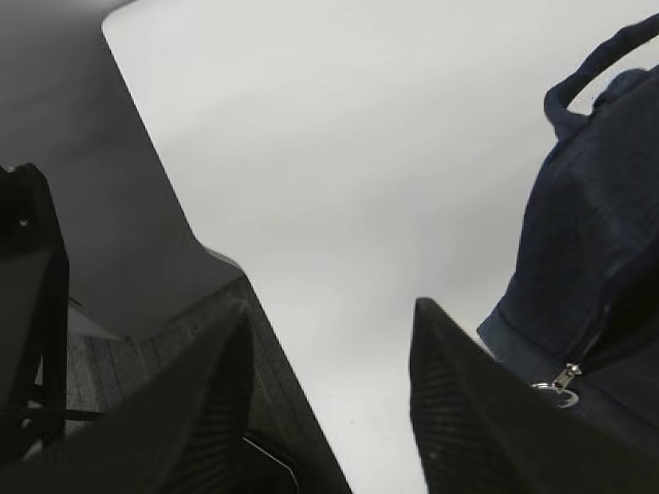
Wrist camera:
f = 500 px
the spot at column 177, row 260 camera depth: 110 cm.
the spot at column 513, row 191 depth estimate: 41 cm.
the spot at column 99, row 358 depth from viewpoint: 128 cm.
the spot at column 4, row 46 range from camera: 65 cm.
the spot at column 313, row 364 z distance from camera: 37 cm.
direct distance the spot at column 513, row 191–the spot at column 516, row 450: 37 cm.
